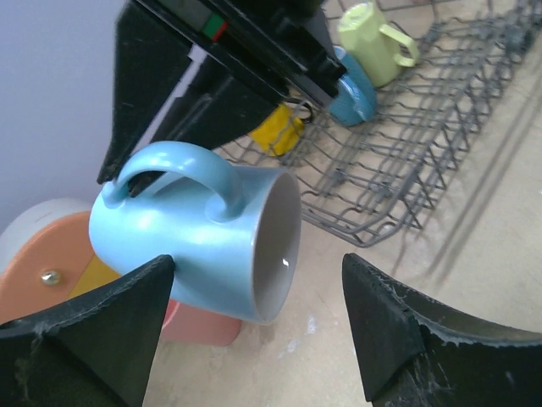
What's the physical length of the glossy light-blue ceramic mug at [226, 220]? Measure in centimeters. It comes to about 11 centimeters.
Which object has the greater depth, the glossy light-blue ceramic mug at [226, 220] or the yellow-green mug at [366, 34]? The yellow-green mug, it's more distant.
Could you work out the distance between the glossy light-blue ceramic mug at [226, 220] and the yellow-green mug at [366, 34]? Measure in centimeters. About 46 centimeters.
